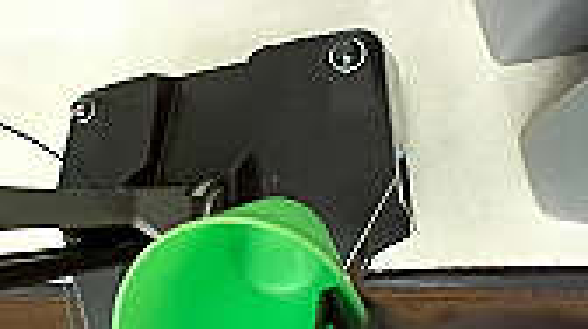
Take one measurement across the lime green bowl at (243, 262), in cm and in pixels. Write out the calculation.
Actual size ≈ 8.7 cm
Opposite edges: (134, 262), (341, 262)
Size in pixels = 341 - 134 = 207 px
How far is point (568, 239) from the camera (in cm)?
60.0
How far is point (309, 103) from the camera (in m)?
0.482
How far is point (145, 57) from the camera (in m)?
0.963
